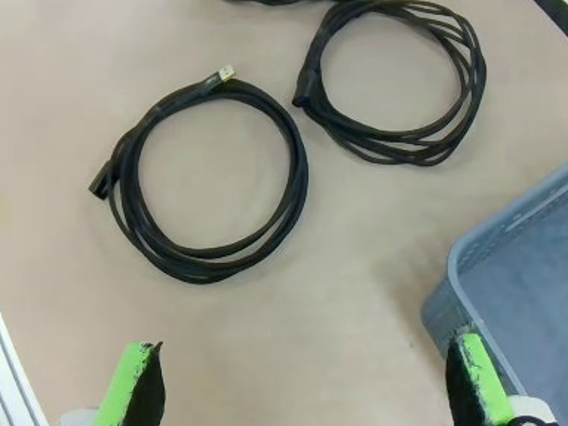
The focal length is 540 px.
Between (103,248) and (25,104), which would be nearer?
(103,248)

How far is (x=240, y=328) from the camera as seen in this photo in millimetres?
399

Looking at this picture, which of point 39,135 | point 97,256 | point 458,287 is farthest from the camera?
point 39,135

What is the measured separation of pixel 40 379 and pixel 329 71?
363mm

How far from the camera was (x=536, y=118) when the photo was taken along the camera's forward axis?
0.455m

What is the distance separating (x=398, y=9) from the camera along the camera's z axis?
1.587ft

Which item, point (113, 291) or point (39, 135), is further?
point (39, 135)

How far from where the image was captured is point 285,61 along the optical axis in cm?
47.8

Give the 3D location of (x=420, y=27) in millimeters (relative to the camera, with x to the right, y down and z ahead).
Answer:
(133, -180, 491)

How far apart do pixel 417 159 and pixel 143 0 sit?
31.8 cm

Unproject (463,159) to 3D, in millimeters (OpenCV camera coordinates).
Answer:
(154, -45, 443)

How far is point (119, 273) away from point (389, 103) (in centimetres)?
27.2

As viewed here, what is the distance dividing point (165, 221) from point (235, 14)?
0.716 feet

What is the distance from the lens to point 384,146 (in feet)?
1.434

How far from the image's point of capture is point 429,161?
0.434 metres

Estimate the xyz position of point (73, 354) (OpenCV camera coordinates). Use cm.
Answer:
(-16.7, 11.2, 39.4)

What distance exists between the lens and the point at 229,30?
49.3 centimetres

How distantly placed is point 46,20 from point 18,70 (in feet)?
0.216

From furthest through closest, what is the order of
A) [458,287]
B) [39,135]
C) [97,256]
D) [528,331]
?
[39,135], [97,256], [528,331], [458,287]

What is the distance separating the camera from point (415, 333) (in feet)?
1.295

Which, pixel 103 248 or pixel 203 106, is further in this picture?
pixel 203 106

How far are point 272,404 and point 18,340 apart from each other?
0.698ft

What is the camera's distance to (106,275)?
415 millimetres
